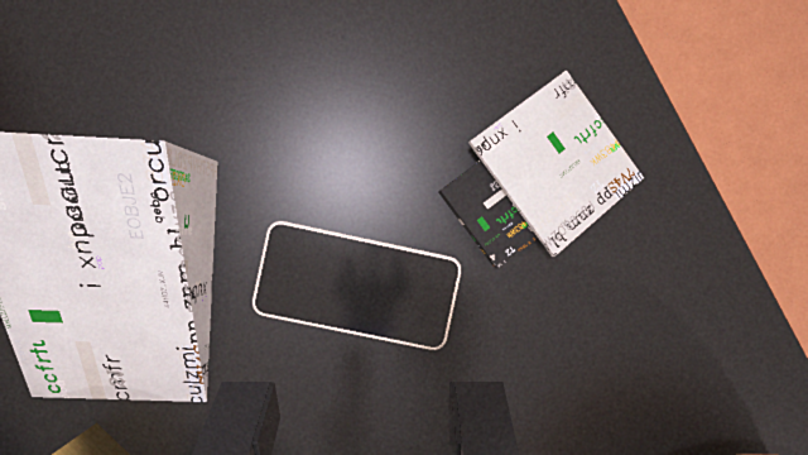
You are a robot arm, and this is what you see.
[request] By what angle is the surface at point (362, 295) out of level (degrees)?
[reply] 0
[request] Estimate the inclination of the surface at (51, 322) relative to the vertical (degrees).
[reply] 62
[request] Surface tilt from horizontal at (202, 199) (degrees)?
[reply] 90
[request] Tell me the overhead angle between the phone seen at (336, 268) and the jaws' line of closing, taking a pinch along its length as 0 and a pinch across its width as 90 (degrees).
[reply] 12
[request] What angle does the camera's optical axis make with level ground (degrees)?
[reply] 87
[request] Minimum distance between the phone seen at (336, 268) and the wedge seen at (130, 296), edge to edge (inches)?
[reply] 1.2
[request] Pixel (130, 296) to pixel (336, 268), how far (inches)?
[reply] 5.2
